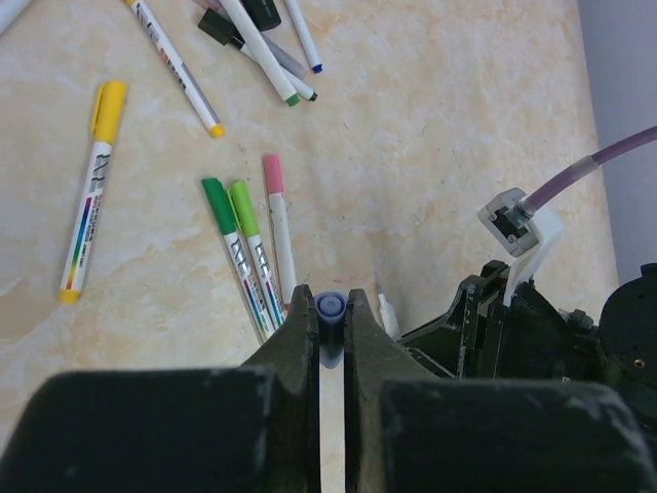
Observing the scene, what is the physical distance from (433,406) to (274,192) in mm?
290

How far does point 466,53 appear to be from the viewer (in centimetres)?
47.7

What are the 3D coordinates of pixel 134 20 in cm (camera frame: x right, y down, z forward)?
(-13.6, -15.5, 27.1)

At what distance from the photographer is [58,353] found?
233 mm

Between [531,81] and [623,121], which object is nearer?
[531,81]

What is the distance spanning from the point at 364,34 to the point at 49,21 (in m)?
0.26

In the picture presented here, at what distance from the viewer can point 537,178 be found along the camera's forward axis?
0.54 m

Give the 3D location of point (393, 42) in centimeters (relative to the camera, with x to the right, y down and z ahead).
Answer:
(6.1, -21.0, 40.9)

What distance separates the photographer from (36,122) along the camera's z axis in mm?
236

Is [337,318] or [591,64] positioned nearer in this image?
[337,318]

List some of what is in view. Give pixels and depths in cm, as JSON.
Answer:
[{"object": "blue cap", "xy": [330, 307], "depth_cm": 12.2}]

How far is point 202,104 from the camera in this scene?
28.3cm

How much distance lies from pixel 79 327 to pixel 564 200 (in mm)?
603

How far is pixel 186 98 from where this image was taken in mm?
286

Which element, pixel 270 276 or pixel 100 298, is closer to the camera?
pixel 100 298

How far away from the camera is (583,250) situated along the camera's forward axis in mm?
599

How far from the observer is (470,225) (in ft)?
1.49

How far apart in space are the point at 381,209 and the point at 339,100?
10.7 centimetres
